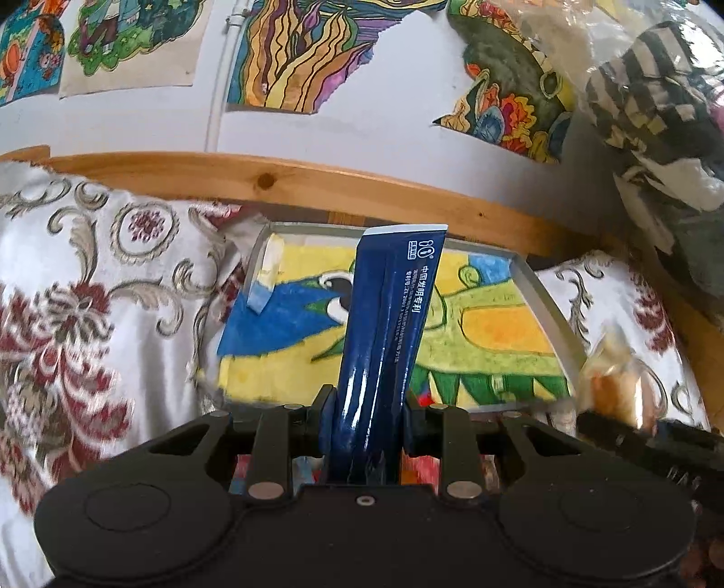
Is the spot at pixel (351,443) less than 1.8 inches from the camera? no
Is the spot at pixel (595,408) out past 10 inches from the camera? no
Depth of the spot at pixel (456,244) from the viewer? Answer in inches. 17.4 inches
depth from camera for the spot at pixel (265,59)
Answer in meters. 0.338 meters
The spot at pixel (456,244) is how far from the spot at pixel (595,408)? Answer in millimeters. 311 millimeters
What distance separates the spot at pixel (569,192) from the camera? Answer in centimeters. 49.7 centimeters
